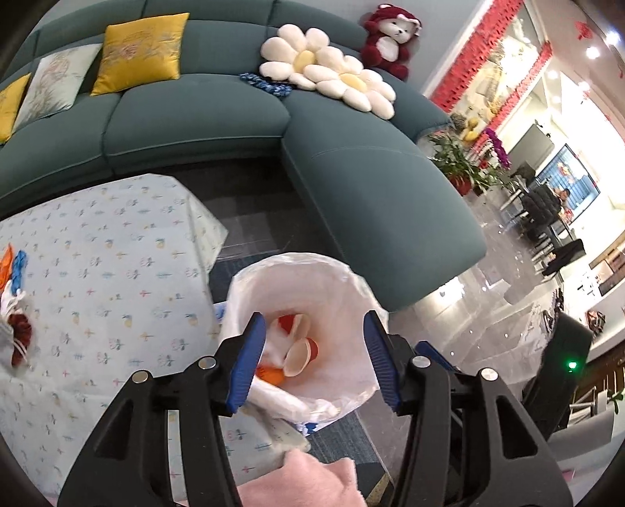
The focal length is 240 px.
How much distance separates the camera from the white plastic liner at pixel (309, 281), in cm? ~41.6 centimeters
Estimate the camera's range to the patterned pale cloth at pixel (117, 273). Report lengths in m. ~0.270 meters
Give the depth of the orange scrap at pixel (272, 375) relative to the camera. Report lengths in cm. ~43.2 centimeters
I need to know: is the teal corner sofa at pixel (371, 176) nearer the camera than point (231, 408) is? No
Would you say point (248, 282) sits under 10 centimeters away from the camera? No
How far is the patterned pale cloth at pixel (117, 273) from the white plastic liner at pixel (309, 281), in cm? ~32.0 centimeters
